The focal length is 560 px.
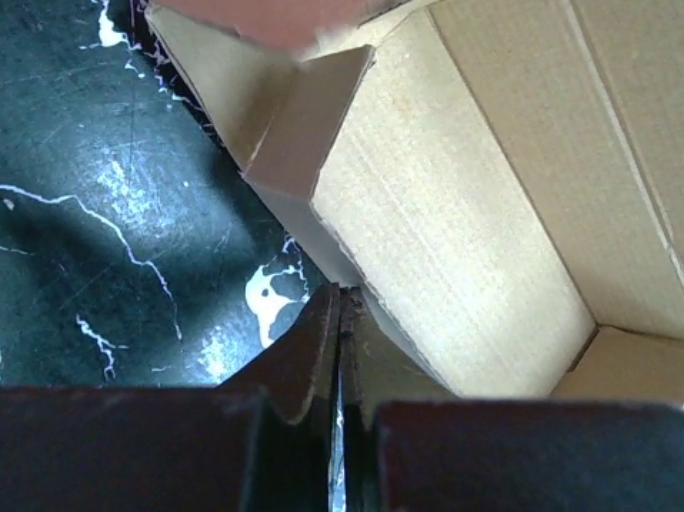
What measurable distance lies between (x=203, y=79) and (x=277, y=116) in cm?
2.3

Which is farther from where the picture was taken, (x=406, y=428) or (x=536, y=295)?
(x=536, y=295)

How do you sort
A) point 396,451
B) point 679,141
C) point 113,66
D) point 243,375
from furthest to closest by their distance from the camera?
point 679,141
point 113,66
point 243,375
point 396,451

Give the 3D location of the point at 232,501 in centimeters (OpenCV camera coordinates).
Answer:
(-0.6, 1.4, 3.3)

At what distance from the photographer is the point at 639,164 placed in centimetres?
18.3

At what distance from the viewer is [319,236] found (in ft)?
0.513

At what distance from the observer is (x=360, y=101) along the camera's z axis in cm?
18.2

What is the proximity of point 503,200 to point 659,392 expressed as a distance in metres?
0.103

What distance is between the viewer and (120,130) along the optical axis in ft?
0.479

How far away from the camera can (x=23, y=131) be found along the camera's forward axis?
0.441 ft

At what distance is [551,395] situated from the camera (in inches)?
10.11

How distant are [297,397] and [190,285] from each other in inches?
3.67

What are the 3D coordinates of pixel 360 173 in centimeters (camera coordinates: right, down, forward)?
(0.6, -2.8, 18.6)

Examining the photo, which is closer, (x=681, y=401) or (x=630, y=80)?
(x=630, y=80)

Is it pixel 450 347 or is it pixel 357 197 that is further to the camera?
pixel 450 347

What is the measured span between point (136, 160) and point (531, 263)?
0.166 meters

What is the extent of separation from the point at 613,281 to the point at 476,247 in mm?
67

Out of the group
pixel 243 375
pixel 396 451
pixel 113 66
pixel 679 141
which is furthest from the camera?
pixel 679 141

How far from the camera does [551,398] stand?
26.3 cm

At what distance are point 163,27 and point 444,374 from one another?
0.157m

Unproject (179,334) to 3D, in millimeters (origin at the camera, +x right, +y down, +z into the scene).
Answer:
(-47, 23, 163)

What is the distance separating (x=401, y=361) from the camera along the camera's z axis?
0.310 ft

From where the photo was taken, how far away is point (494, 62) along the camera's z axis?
187 mm
